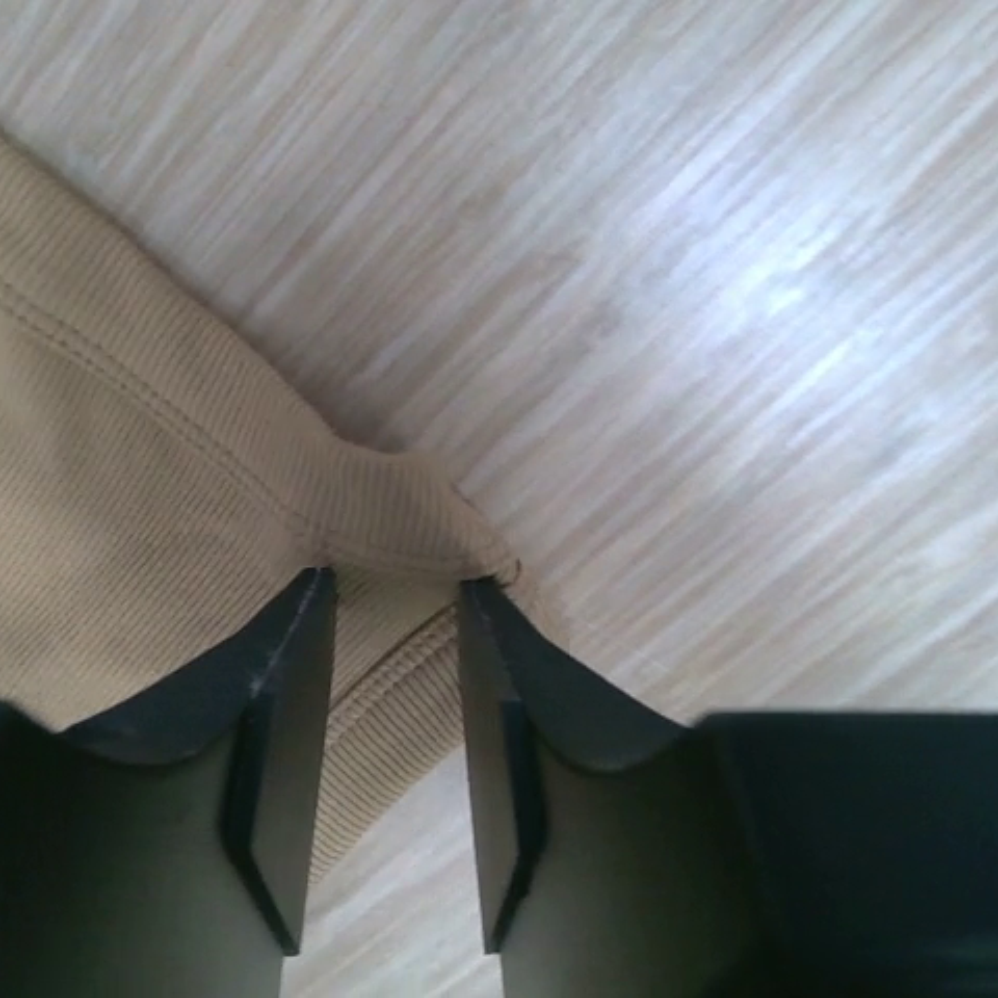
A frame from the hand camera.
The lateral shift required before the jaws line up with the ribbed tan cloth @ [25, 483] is 72 millimetres to the left.
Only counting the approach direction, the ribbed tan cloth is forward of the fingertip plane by 21 millimetres.
